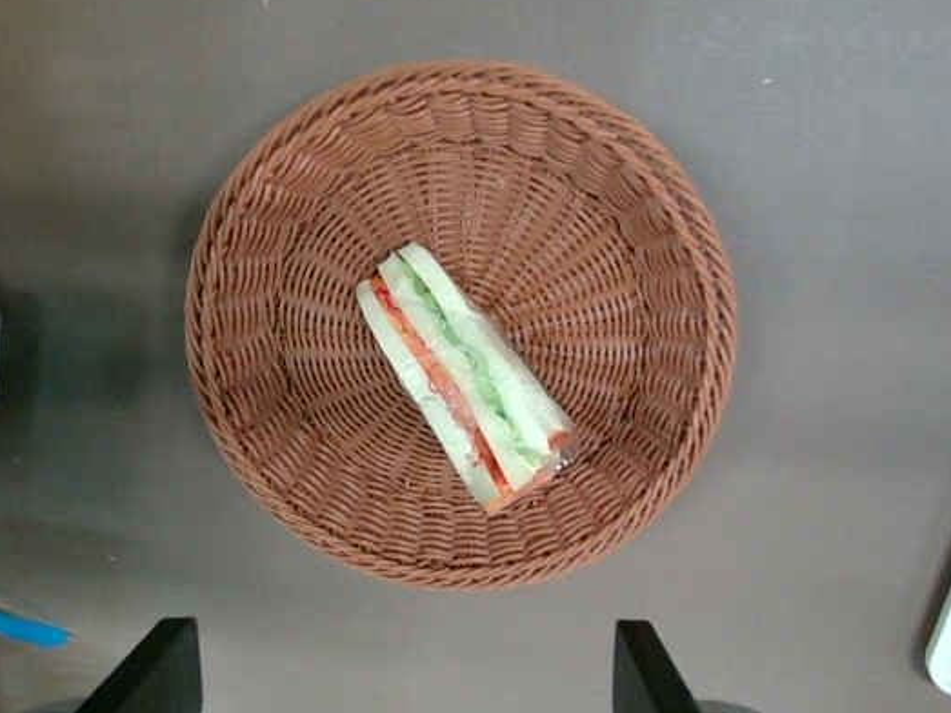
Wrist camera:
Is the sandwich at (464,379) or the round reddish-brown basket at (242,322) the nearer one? the sandwich
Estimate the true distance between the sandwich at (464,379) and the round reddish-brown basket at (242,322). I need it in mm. 144 mm
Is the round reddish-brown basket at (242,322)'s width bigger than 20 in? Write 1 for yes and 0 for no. 0
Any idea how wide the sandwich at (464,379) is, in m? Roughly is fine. 0.05 m
